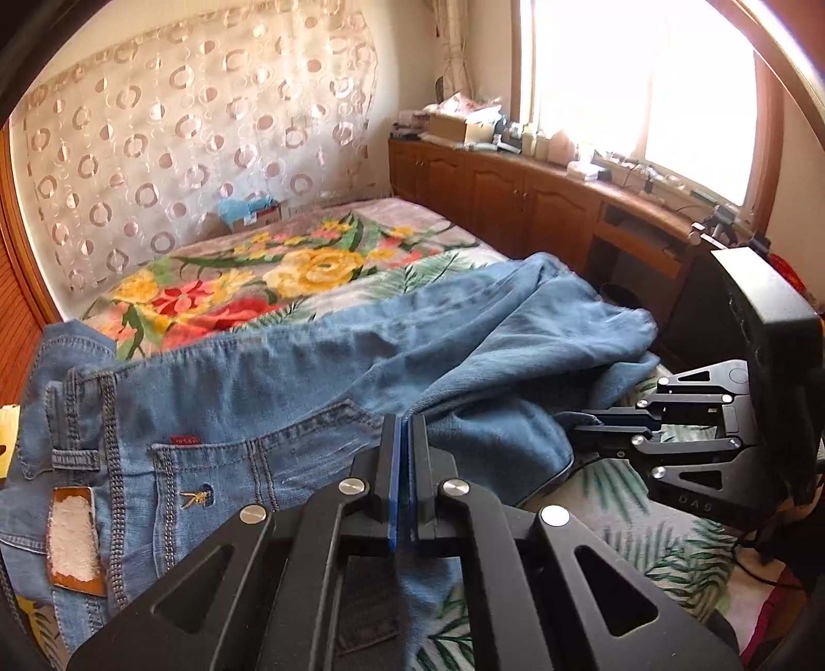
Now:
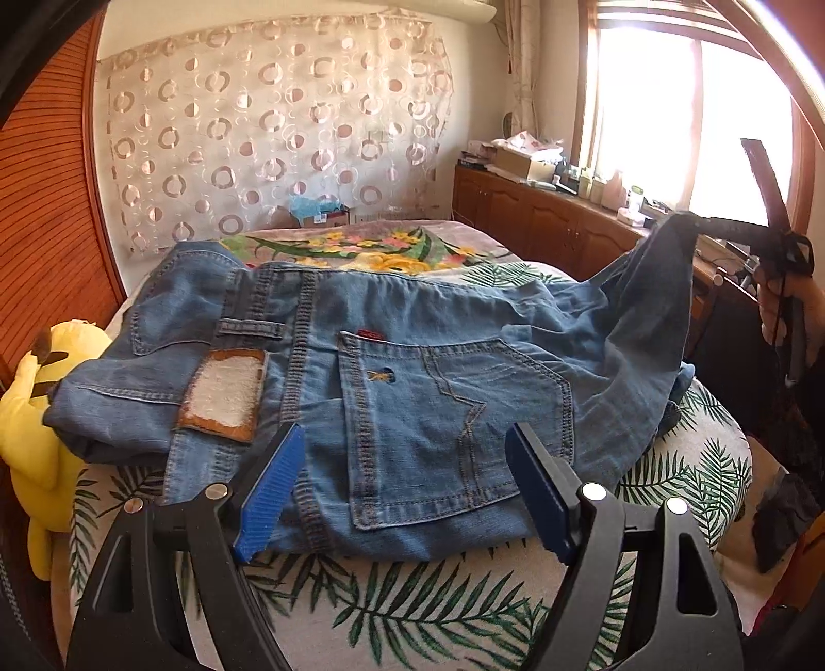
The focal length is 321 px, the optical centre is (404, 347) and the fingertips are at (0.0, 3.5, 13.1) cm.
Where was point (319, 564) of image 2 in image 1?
out of view
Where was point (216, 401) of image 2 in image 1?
[68, 553]
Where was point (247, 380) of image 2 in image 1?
[84, 525]
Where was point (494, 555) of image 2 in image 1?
out of view
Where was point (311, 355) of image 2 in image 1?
[128, 485]
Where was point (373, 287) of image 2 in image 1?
[178, 374]
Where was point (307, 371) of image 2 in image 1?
[128, 508]
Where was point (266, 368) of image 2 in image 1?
[94, 509]
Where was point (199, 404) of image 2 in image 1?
[57, 558]
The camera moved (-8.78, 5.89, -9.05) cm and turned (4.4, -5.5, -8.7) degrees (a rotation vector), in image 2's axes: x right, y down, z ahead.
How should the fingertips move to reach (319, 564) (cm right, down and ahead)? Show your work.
Same point in image 1: out of view, so can't triangulate
Depth ≈ 14.1 cm
Right of the camera ≈ -4.6 cm
Down from the camera ≈ 11.9 cm
Offset = (right, down, depth) - fingertips = (-4.6, 11.9, 14.1) - (0.0, 3.5, 13.1) = (-4.6, 8.4, 1.0) cm
Between the fingers? no
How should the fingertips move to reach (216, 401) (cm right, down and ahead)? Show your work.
Same point in image 1: (68, 553)
Lens distortion: too large to triangulate
Depth ≈ 16.8 cm
Right of the camera ≈ -11.4 cm
Down from the camera ≈ 3.2 cm
Offset = (right, down, depth) - fingertips = (-11.4, 3.2, 16.8) - (0.0, 3.5, 13.1) = (-11.4, -0.3, 3.7) cm
Between the fingers? no
